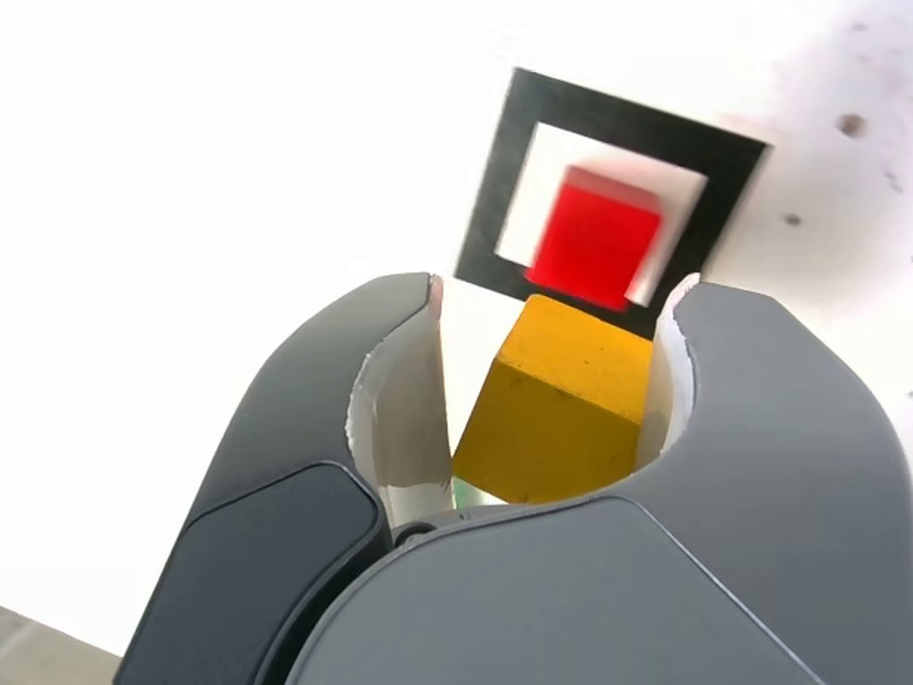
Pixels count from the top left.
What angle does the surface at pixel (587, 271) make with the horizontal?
2°
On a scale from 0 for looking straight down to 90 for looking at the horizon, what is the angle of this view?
30°
